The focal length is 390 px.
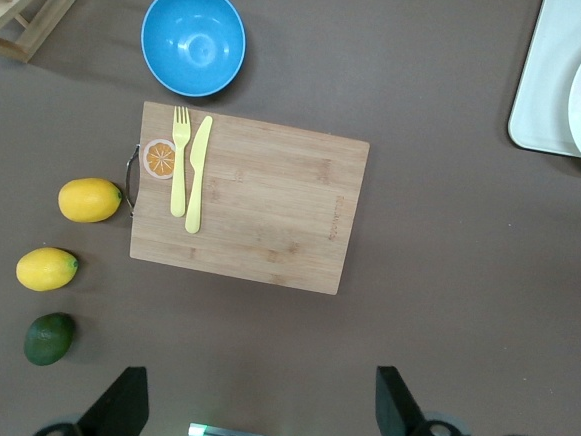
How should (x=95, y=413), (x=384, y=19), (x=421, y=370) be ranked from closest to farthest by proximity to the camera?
(x=95, y=413) → (x=384, y=19) → (x=421, y=370)

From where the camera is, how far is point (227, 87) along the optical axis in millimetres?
562

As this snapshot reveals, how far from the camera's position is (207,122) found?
1.821ft

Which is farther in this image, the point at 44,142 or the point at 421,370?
the point at 421,370

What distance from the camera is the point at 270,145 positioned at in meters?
0.563

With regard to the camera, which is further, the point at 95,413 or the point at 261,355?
the point at 261,355

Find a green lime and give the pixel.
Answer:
[49, 338]

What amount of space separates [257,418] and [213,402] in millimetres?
81

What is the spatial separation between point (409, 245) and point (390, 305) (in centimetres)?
10.2

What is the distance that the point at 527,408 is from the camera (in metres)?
0.648

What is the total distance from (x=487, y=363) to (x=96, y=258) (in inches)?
26.01

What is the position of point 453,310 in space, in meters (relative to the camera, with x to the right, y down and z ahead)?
(0.261, 0.149, 0.618)

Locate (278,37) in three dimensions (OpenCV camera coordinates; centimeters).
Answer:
(-1.7, -25.3, 54.9)

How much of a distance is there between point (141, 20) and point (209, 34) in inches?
4.03

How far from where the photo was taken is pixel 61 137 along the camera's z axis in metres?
0.578

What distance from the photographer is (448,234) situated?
59.5 cm

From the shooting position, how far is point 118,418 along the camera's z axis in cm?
12.3

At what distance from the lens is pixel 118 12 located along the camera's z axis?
546 millimetres
